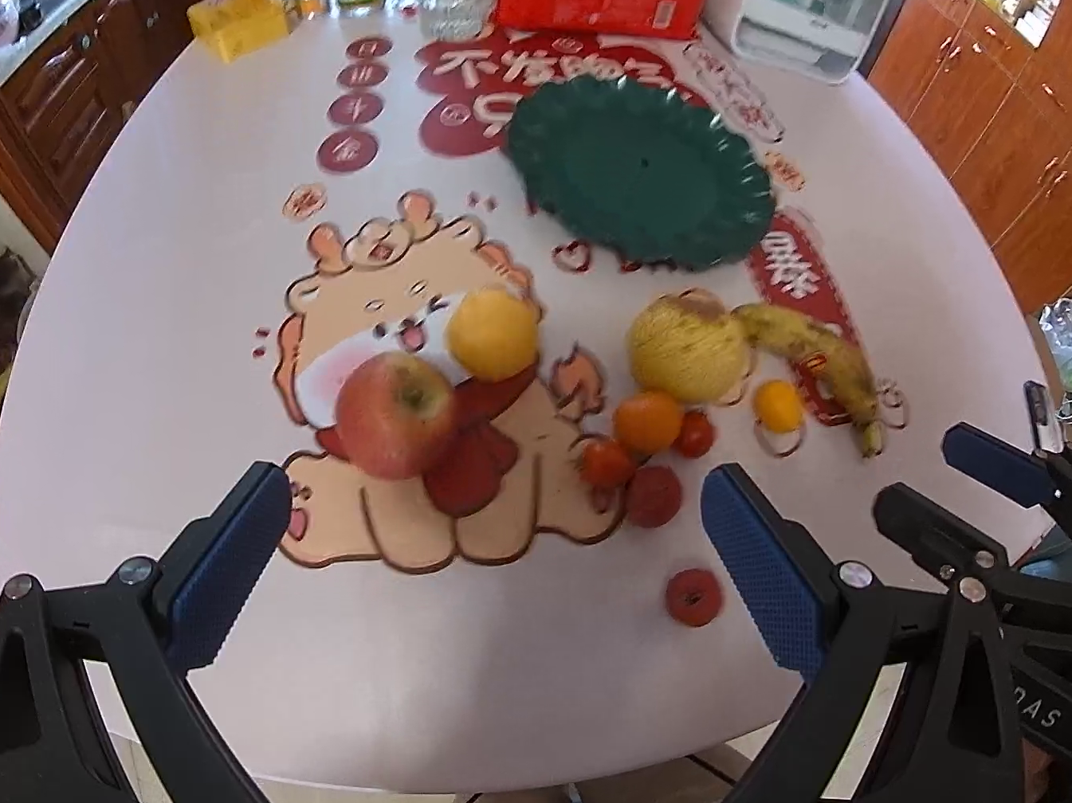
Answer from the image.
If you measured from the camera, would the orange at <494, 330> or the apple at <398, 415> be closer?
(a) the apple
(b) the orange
(a) the apple

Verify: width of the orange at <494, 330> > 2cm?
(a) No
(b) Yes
(b) Yes

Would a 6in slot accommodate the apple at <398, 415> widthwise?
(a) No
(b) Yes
(b) Yes

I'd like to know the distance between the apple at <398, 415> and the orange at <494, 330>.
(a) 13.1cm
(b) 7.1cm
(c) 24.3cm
(b) 7.1cm

